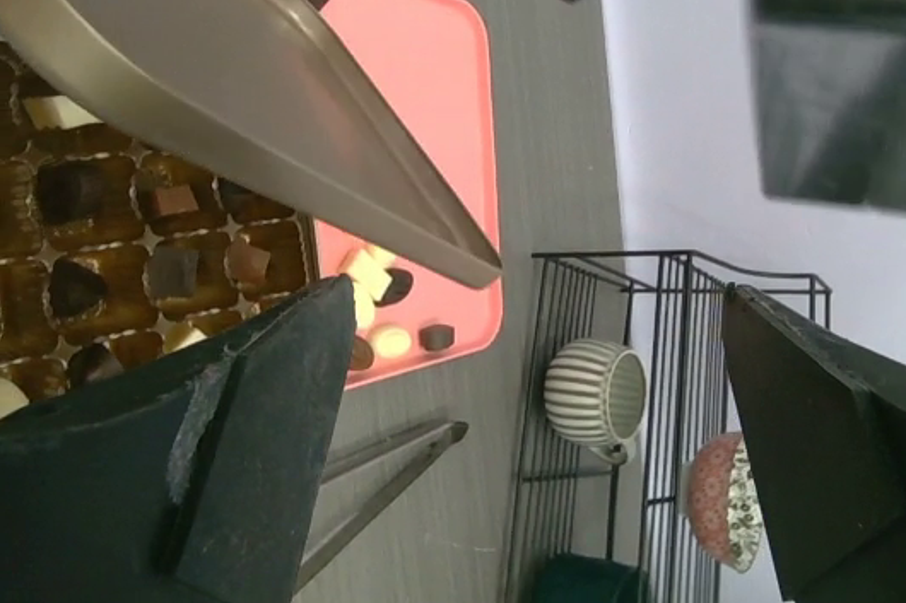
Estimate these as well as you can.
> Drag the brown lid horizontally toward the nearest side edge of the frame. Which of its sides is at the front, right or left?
Left
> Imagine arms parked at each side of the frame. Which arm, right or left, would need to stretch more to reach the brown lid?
Right
